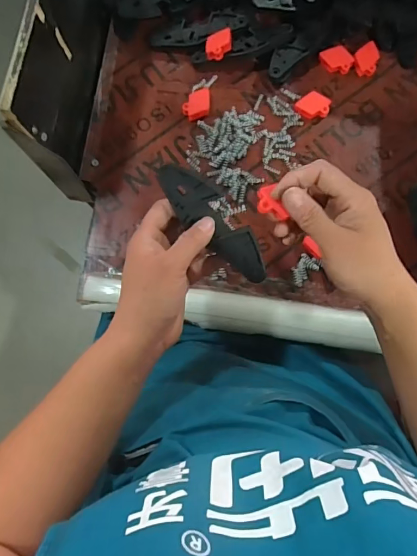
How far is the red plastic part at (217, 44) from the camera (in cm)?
50.7
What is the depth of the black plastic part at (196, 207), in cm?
34.6
